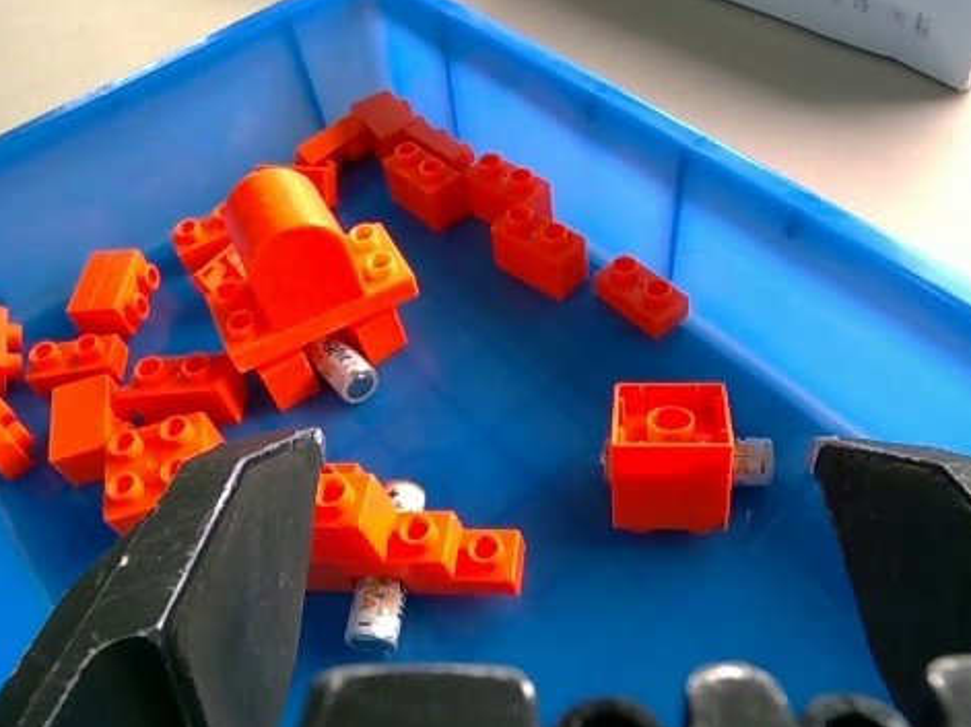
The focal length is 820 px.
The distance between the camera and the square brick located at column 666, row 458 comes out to 18.8 centimetres.
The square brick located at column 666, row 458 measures 3.0 centimetres across.
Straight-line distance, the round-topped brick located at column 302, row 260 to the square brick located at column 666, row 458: 11.5 centimetres.
